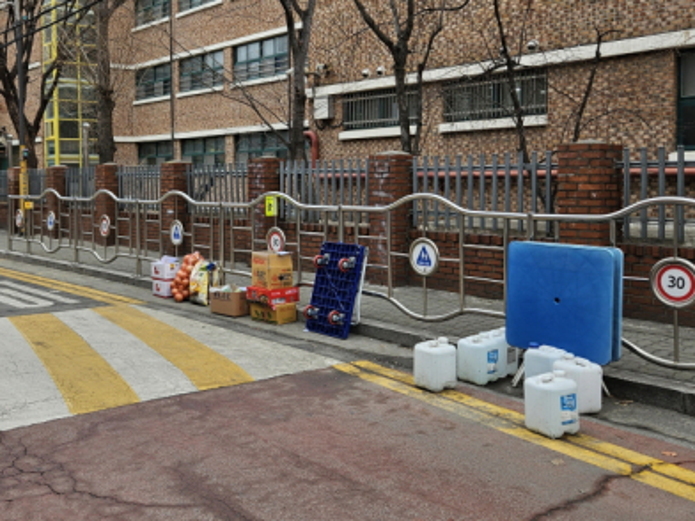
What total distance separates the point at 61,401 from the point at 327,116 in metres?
18.3

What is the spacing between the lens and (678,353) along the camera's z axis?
6.42 metres

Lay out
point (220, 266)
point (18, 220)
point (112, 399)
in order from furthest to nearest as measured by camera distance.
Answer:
point (18, 220) → point (220, 266) → point (112, 399)

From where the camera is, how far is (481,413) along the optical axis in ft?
18.9

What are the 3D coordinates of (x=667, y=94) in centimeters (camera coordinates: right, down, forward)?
(661, -348, 1568)

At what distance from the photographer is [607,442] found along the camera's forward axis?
5252mm

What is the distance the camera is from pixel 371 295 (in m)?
9.40

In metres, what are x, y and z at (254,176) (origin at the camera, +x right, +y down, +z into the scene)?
(-1.70, -1.53, 12.96)

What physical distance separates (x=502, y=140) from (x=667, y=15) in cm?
450

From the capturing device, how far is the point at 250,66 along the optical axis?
89.5 feet

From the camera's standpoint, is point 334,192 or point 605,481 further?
point 334,192

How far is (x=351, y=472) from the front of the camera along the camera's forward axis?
4.49 metres

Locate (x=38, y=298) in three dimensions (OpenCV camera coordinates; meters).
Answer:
(-4.64, 0.58, 10.50)

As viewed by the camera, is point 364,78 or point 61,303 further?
point 364,78

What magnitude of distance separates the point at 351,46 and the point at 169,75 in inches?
519

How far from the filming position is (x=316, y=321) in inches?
338

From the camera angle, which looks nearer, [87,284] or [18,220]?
[87,284]

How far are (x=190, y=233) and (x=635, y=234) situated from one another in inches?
300

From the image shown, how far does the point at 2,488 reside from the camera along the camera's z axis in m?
4.11

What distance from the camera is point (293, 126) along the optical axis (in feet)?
48.9

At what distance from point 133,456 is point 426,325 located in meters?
4.48

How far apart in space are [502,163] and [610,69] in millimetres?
8082

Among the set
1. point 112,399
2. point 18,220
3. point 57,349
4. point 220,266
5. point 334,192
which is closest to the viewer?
point 112,399
